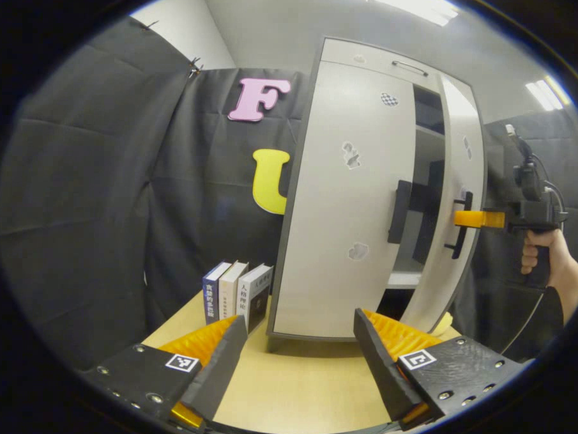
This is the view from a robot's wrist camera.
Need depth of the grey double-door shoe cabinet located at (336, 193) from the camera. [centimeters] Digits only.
46.5
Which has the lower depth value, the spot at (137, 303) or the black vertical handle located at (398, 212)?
black vertical handle located at (398, 212)
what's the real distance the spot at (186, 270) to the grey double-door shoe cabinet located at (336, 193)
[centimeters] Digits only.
101.2
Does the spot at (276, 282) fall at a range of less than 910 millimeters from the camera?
yep
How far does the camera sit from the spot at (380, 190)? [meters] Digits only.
0.459
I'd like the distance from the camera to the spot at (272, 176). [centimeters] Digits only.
100.9
